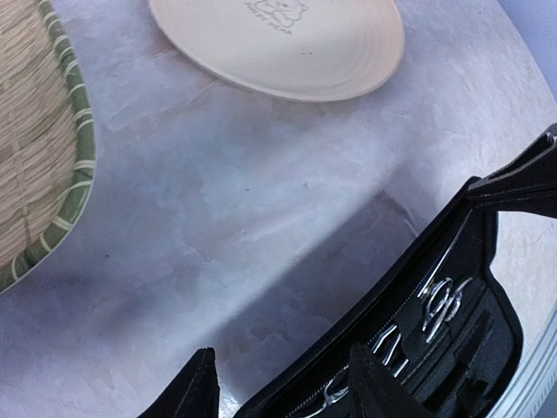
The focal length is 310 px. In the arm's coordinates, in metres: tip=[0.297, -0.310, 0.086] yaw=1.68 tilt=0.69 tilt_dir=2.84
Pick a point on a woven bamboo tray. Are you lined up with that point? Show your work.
Woven bamboo tray: at (47, 141)
Going straight down, the gripper lands at: (239, 321)
Error right in the picture ≈ -0.113 m
Error up in the picture ≈ 0.097 m
Picture right, in the arm's axes = (cos(yaw), sin(yaw)) = (cos(1.68), sin(1.68)) = (-0.109, 0.994)
Picture up, in the arm's axes = (-sin(yaw), cos(yaw)) = (-0.994, -0.109)
Move = error right * picture right + error up * picture up = -0.113 * (-0.109, 0.994) + 0.097 * (-0.994, -0.109) = (-0.084, -0.123) m
Goal = tip + move = (0.297, -0.310) + (-0.084, -0.123) = (0.213, -0.433) m
Length of the move = sqrt((-0.084)^2 + (-0.123)^2) = 0.149 m
Lined up (within 0.02 m)? 0.149 >= 0.02, so no
